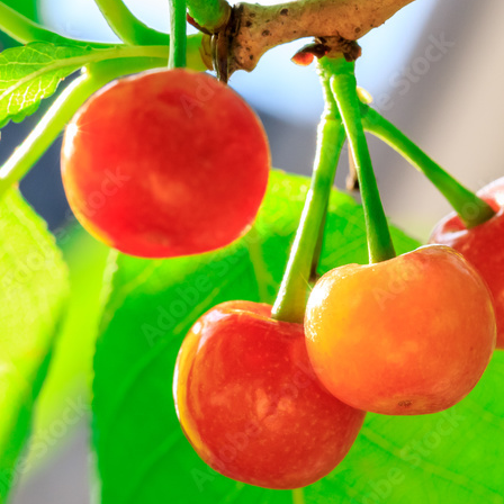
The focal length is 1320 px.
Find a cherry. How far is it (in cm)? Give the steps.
Position in the image: (164, 163)
Endpoints: (61, 165), (270, 161)
Size in the image = √((270 - 61)² + (165 - 161)²) = 209 px
True size ≈ 2.1 cm
Distance from the camera = focal length · true size / size in the image = 1320 · 2.1 / 209 = 13.3 cm
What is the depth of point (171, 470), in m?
0.185
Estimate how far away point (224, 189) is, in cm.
13.2
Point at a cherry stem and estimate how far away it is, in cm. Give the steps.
Position in the image: (312, 213)
Endpoints: (289, 321), (327, 73)
Size in the image = √((327 - 289)² + (321 - 73)²) = 251 px
True size ≈ 3.0 cm
Distance from the camera = focal length · true size / size in the image = 1320 · 3.0 / 251 = 15.8 cm
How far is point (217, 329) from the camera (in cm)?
15.5
